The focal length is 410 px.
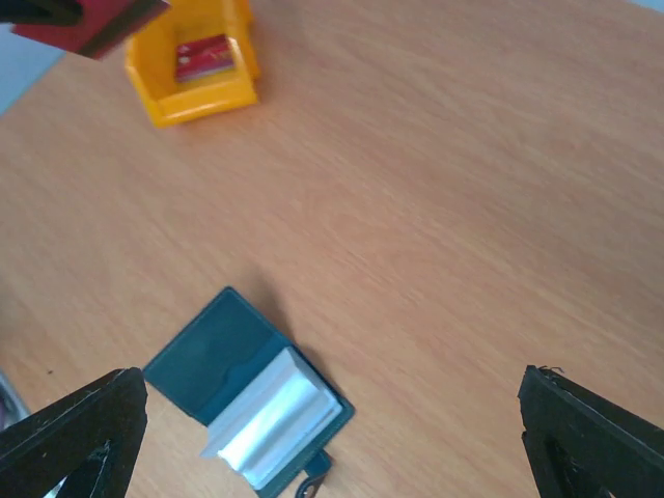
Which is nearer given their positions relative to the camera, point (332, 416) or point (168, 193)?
point (332, 416)

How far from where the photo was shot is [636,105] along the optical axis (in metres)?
0.375

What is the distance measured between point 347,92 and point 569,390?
0.415 meters

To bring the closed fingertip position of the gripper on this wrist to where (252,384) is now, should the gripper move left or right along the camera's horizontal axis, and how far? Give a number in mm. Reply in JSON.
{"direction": "left", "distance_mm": 66}

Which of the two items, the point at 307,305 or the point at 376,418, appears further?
the point at 307,305

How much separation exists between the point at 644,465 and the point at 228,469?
1.151 ft

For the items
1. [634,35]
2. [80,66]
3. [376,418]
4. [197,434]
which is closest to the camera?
[376,418]

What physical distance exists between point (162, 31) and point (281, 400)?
443 mm

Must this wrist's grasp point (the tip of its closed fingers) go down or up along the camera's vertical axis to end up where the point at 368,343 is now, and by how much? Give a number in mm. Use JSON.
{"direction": "down", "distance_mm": 51}

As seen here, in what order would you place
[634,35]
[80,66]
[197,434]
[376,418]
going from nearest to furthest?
[376,418] < [197,434] < [634,35] < [80,66]

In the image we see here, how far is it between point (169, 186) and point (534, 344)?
0.392 metres

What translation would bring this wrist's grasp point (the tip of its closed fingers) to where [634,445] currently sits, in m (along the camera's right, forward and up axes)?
(0.044, -0.036, 0.004)

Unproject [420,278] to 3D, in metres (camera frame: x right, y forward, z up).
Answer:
(0.081, 0.363, -0.029)

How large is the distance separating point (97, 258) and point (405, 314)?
33.1 centimetres

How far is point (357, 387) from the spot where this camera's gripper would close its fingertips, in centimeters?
26.4

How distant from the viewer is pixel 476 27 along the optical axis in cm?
43.8

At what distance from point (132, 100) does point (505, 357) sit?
505 mm

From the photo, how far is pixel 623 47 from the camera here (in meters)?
0.397

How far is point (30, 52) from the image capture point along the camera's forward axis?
1.937 feet

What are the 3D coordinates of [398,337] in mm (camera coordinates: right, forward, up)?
(60, 350, -79)

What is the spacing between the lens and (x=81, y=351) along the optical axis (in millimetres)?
406

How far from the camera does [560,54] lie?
1.338 ft

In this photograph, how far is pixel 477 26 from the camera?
1.438 feet

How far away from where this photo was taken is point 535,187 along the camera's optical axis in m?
0.369

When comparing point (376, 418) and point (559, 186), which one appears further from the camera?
point (559, 186)

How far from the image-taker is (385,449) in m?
0.325

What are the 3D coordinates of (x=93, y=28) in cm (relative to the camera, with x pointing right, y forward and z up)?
(-14.1, 24.2, 13.0)
